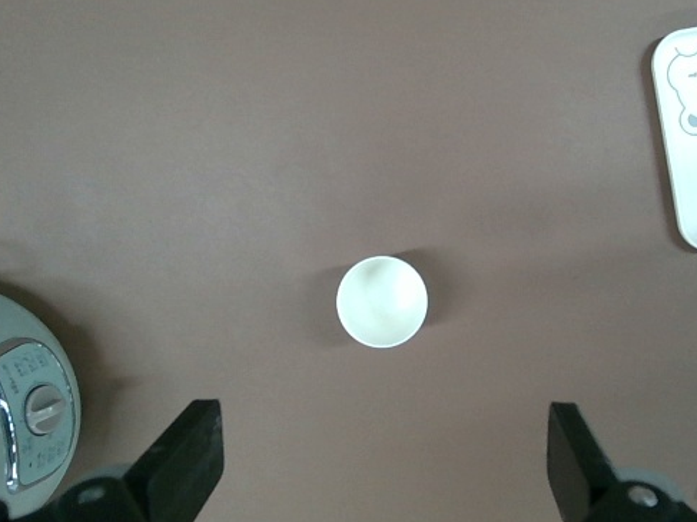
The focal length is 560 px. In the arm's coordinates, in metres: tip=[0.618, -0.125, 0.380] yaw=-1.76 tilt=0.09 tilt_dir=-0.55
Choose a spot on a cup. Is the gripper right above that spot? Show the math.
Cup: at (381, 299)
Spot straight below the gripper: (397, 285)
Gap right in the image ≈ -0.017 m
Gap up in the image ≈ -0.014 m
Image right, in the arm's axes = (cos(yaw), sin(yaw)) = (cos(-1.76), sin(-1.76)) = (-0.188, -0.982)
Image up, in the arm's axes = (-sin(yaw), cos(yaw)) = (0.982, -0.188)
Move = gap right * image right + gap up * image up = -0.017 * (-0.188, -0.982) + (-0.014) * (0.982, -0.188) = (-0.011, 0.019) m
Goal = tip + move = (0.618, -0.125) + (-0.011, 0.019) = (0.607, -0.106) m
Length of the move = sqrt((-0.011)^2 + 0.019^2) = 0.022 m
Lined up (within 0.02 m)? 0.022 >= 0.02, so no
